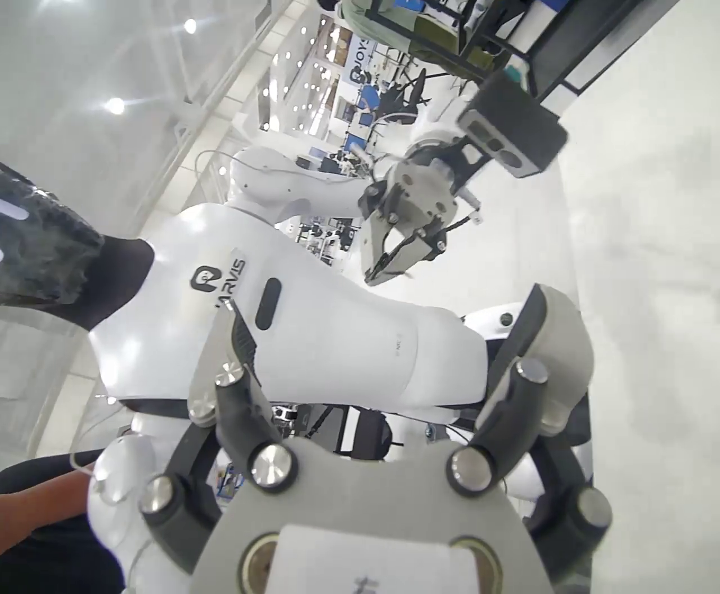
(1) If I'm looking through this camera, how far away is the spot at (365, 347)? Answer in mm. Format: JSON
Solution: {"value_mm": 426}
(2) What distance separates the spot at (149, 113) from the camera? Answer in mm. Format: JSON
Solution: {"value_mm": 3203}
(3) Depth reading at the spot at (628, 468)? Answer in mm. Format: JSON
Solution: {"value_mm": 259}
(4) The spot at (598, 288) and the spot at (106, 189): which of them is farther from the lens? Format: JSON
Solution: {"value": "spot at (106, 189)"}
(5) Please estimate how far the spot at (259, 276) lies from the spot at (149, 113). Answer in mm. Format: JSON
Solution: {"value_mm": 4487}
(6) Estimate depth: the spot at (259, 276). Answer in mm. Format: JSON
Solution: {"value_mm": 340}
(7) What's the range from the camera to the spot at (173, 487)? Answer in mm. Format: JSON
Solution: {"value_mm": 63}
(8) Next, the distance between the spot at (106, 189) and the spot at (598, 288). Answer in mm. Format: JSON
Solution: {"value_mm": 4499}
